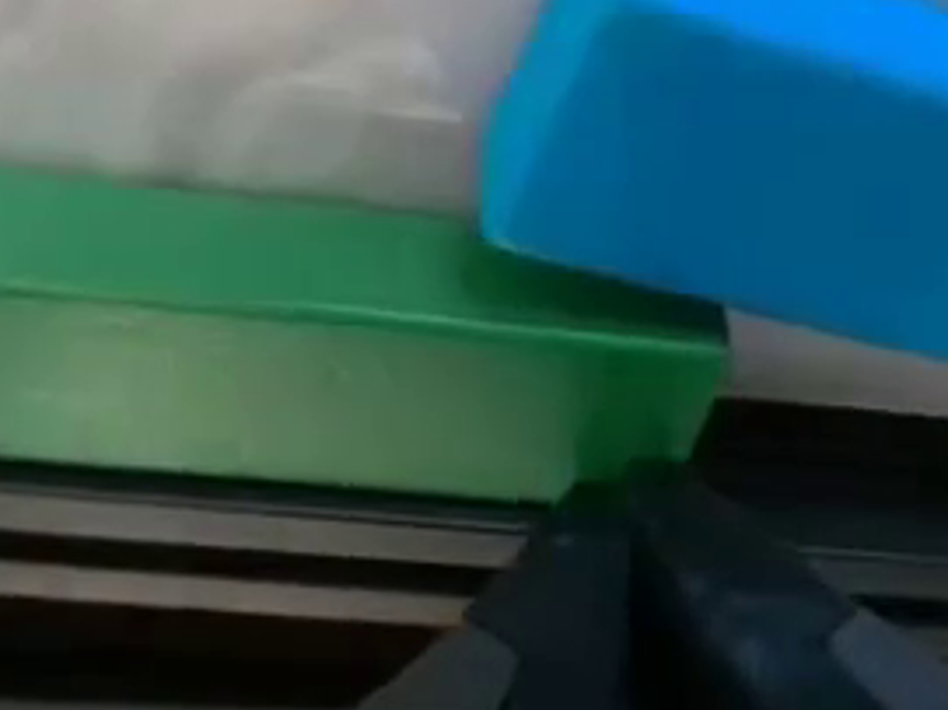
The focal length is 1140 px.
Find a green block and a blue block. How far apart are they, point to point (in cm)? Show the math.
Green block: at (99, 323), depth ≈ 8.7 cm
Blue block: at (792, 148), depth ≈ 7.5 cm
Gap in the image plane ≈ 5.1 cm
Depth gap = 8.7 - 7.5 = 1.2 cm
Total distance = √(gap in the image plane² + depth gap²) = √(5.1² + 1.2²) = 5.2 cm
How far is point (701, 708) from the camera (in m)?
0.076
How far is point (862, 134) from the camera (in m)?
0.074
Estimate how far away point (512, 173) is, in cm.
7.9
